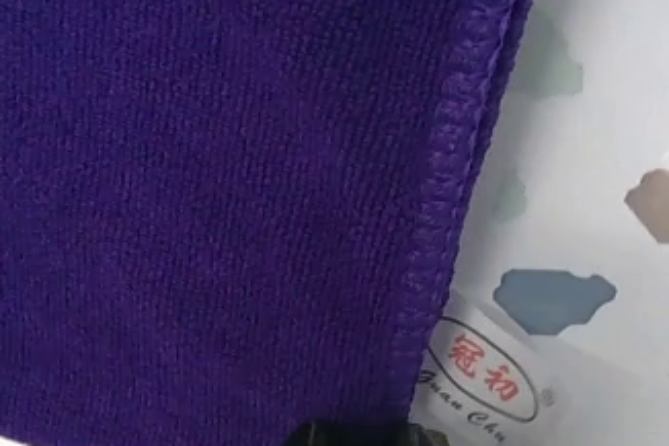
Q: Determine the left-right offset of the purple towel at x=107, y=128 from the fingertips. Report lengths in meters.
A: 0.041 metres left
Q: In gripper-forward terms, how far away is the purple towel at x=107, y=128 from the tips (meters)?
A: 0.029 metres
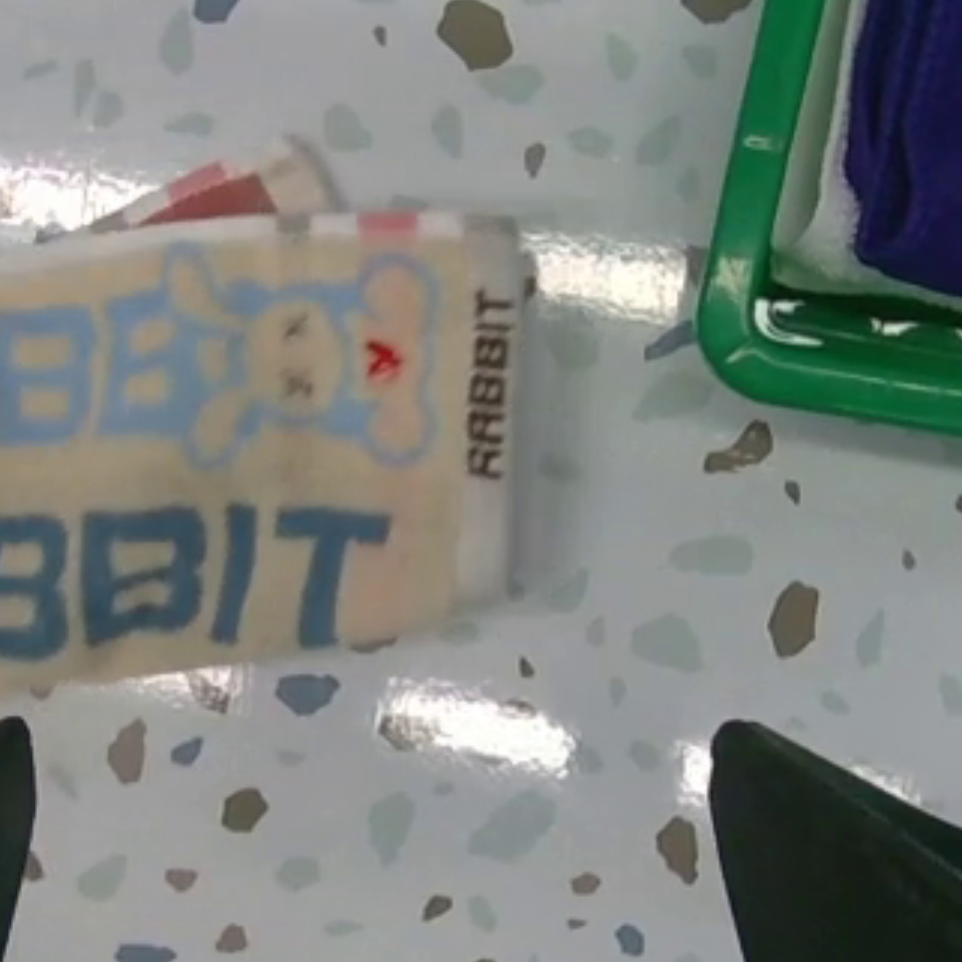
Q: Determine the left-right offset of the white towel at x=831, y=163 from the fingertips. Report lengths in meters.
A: 0.098 metres right
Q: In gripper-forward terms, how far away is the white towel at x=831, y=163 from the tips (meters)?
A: 0.152 metres
